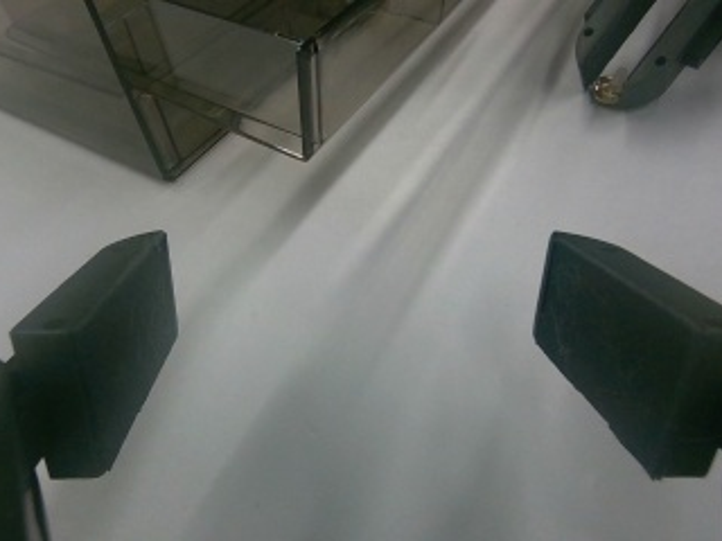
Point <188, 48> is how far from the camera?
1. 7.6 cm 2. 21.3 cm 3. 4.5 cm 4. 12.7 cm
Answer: 4.
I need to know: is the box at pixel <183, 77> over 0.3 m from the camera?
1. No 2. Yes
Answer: 1.
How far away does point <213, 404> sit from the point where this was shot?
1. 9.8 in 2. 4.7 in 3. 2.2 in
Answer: 2.
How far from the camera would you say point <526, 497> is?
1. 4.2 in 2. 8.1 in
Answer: 1.
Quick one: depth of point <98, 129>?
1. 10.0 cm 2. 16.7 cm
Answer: 2.
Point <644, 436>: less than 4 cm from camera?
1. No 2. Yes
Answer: 1.
